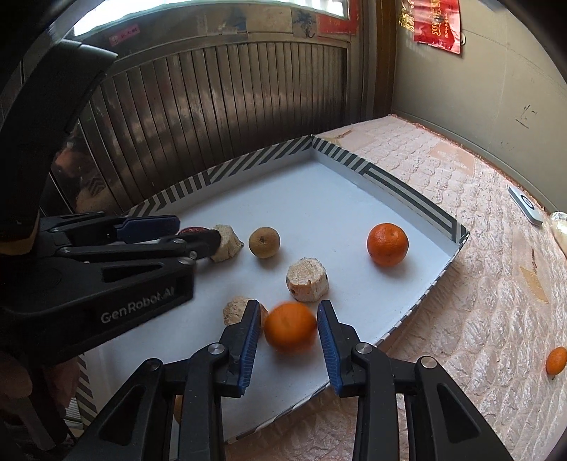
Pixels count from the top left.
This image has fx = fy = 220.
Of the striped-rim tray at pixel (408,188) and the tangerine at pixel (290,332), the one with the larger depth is the striped-rim tray.
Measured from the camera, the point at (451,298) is fourteen centimetres away.
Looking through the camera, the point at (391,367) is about six centimetres away.
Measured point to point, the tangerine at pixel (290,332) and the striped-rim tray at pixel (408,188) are seventeen centimetres apart.
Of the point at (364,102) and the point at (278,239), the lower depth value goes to the point at (278,239).
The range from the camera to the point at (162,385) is six centimetres.
